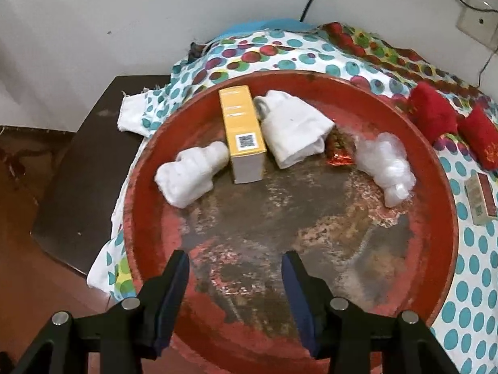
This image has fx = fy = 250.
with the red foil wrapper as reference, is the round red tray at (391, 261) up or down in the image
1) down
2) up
1) down
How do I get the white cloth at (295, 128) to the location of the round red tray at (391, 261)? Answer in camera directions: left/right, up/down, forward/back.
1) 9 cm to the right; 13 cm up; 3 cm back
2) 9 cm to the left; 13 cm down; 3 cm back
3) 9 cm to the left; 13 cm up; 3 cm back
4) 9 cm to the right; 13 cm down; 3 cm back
4) 9 cm to the right; 13 cm down; 3 cm back
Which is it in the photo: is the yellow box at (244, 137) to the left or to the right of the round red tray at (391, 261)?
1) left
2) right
1) left
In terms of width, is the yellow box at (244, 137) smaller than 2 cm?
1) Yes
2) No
2) No
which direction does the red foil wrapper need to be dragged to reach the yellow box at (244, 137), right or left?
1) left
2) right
1) left
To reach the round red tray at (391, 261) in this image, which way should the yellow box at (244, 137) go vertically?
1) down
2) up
1) down
